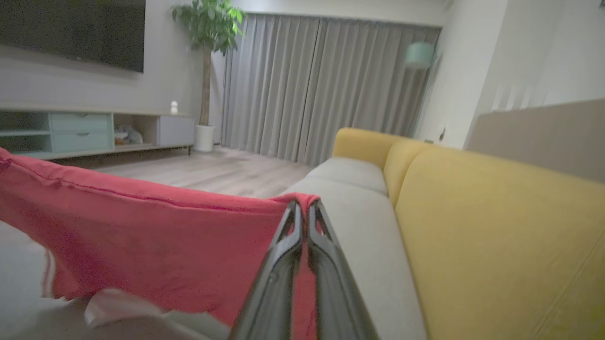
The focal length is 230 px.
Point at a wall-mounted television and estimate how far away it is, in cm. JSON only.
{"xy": [71, 32], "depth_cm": 168.8}
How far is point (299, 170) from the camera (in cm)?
319.0
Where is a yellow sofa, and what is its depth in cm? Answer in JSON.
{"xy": [473, 226], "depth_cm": 46.0}
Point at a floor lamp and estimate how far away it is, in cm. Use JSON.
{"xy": [419, 55], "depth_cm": 247.6}
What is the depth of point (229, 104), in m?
3.838
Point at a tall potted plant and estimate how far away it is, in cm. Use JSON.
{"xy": [208, 29], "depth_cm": 272.1}
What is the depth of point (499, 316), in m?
0.320
